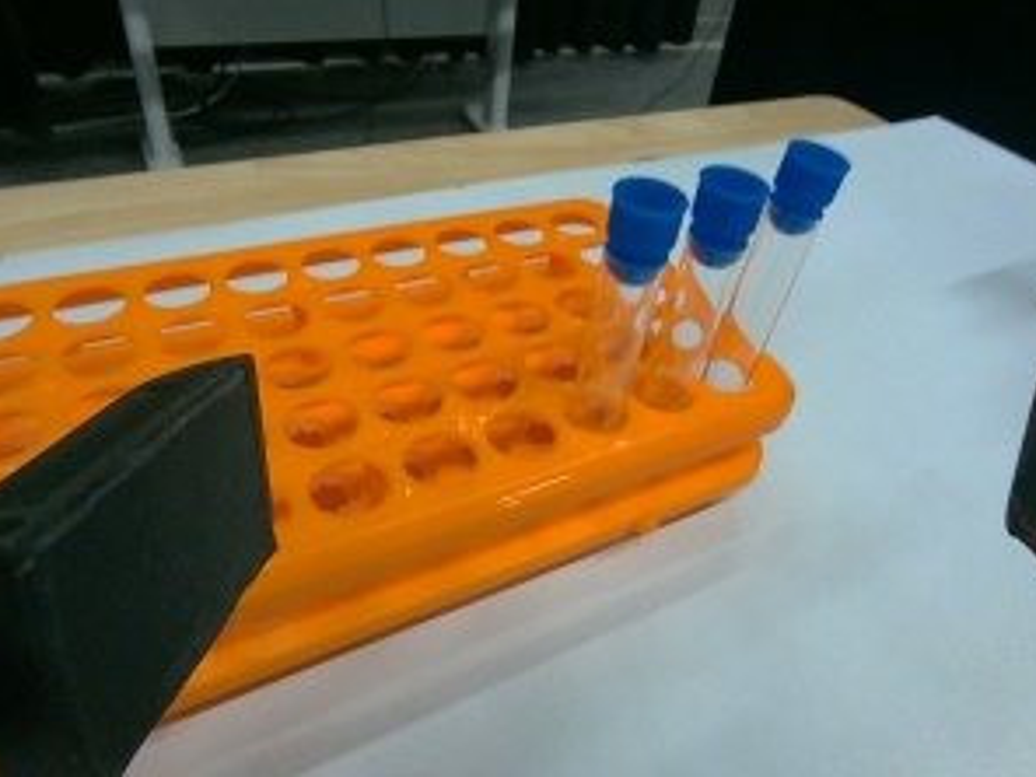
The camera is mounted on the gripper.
Looking at this image, is the orange rack at (404, 327) placed to the right or the left of the blue cap at (645, 211)?
left
Is the width of the blue cap at (645, 211) smaller than 2.5 cm?
yes
